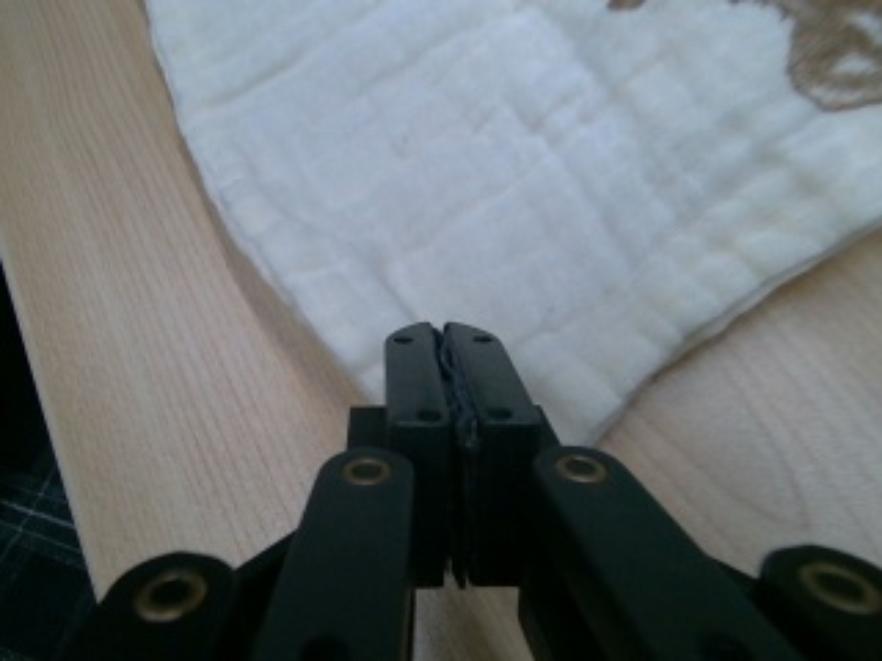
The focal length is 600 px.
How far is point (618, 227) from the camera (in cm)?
12.6
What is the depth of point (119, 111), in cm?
16.7
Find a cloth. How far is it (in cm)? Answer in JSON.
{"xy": [549, 172], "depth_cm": 13.4}
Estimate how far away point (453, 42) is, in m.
0.153
